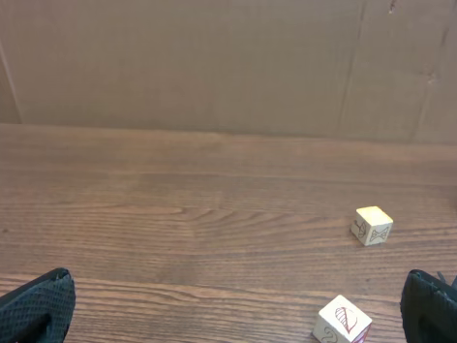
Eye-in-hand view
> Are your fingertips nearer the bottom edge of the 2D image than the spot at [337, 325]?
no
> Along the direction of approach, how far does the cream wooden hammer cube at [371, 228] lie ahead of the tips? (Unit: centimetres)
21
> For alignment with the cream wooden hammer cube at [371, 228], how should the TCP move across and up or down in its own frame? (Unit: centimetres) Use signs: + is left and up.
[-15, -13]
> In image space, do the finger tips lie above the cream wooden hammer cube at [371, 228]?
no
